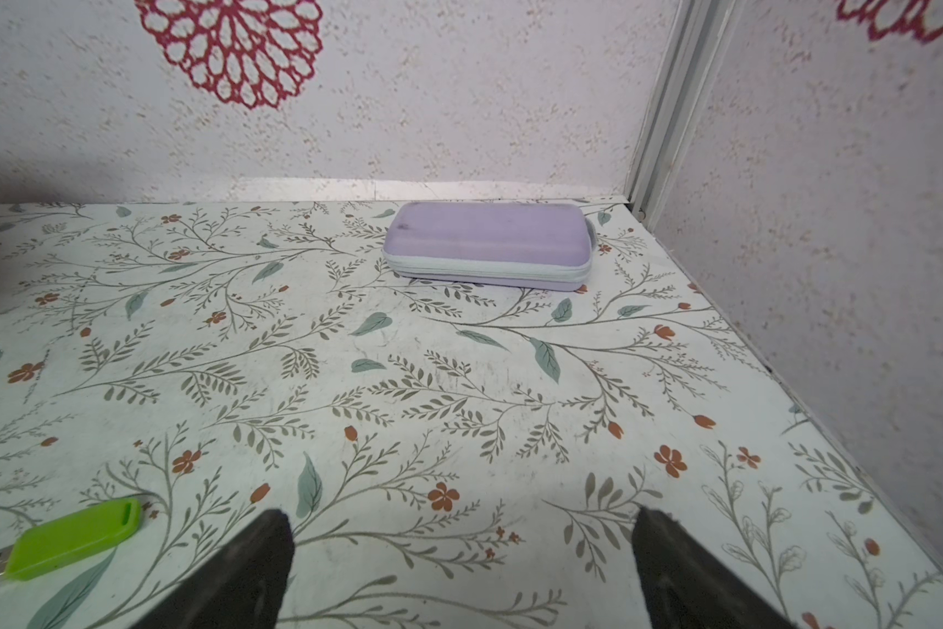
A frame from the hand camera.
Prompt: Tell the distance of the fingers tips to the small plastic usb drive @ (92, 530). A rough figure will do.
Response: about 19 centimetres

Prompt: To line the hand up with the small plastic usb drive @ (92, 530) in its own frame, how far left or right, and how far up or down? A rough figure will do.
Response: 17 centimetres left, then 7 centimetres down

